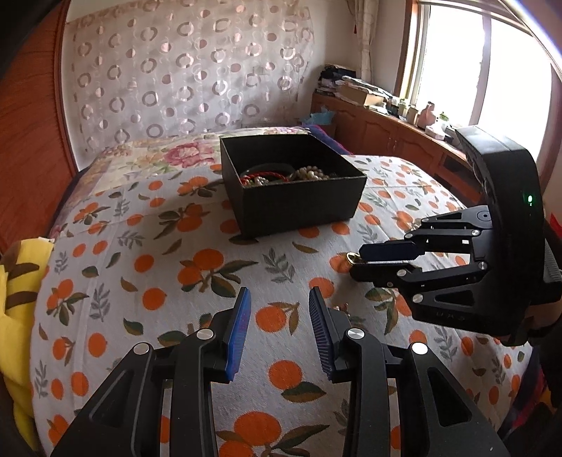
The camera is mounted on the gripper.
Can you tell how far the point at (x=159, y=90) is from the camera? (in inches) Answer: 51.3 in.
how far apart the point at (x=376, y=311) and the point at (x=280, y=219)
(in inches) Answer: 4.6 in.
If you measured from the camera, how much farther would the point at (x=280, y=219) be than the point at (x=376, y=311)? (in inches) Answer: 1.6 in.
